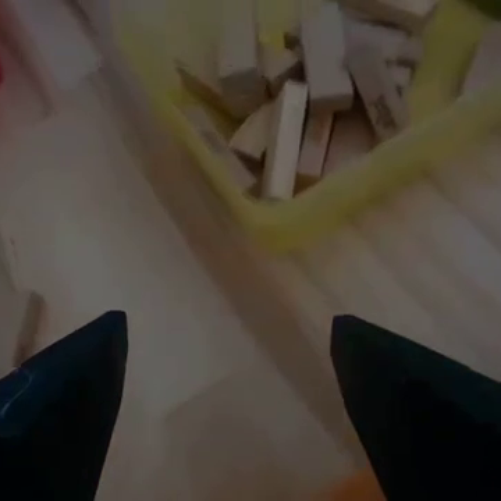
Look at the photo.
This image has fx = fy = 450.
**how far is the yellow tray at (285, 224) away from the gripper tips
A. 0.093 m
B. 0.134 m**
B

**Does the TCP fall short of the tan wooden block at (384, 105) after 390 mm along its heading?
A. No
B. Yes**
A

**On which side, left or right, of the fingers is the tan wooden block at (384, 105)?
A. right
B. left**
A

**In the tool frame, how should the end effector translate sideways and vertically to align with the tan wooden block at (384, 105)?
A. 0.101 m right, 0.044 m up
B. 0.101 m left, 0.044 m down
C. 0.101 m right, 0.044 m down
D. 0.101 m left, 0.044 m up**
A

